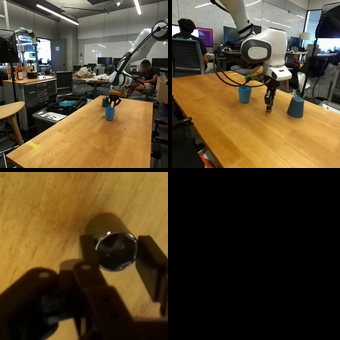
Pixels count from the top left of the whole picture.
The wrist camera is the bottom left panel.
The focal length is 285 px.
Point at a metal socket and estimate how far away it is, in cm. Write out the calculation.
Position in the image: (109, 227)
Edge pixels: (101, 213), (124, 268)
Size in the image = √((124 − 101)² + (268 − 213)²) = 60 px
Real size ≈ 3.6 cm
Distance = focal length × real size ÷ size in the image = 285 × 3.6 ÷ 60 = 17.1 cm
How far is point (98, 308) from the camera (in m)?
0.09
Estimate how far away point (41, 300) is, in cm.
10.8
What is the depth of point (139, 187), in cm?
17.7
